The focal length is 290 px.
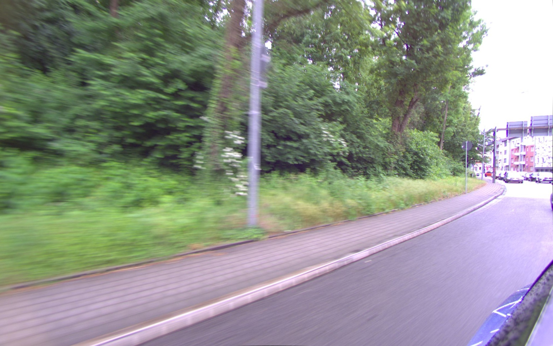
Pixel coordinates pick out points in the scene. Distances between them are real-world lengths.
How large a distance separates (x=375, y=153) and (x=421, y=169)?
5.03 meters

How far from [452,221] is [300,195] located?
16.2 feet

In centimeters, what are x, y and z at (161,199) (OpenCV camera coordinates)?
(-295, 76, 758)

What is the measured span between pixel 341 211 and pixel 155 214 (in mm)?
4569

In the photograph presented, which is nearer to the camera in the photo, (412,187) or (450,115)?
(412,187)

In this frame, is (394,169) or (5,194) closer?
(5,194)

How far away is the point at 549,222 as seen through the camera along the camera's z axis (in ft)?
27.6

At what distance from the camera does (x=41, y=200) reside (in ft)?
16.0

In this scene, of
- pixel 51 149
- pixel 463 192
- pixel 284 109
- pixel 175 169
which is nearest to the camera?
pixel 51 149

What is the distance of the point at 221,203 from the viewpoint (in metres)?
7.53

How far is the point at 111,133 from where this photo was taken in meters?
8.26

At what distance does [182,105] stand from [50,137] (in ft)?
11.7

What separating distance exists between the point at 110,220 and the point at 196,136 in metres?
4.64

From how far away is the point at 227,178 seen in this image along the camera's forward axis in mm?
7599

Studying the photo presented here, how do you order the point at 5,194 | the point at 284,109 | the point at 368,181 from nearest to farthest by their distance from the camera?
the point at 5,194, the point at 284,109, the point at 368,181

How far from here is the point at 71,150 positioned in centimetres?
766

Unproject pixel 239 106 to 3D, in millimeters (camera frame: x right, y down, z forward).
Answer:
(-1047, -1925, 9040)

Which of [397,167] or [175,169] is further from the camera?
[397,167]

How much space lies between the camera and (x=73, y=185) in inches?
224

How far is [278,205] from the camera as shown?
7129mm

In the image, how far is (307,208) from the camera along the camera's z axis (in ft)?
22.4

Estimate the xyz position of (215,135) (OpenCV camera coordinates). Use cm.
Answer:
(-155, -89, 772)

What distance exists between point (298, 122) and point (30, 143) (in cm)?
859
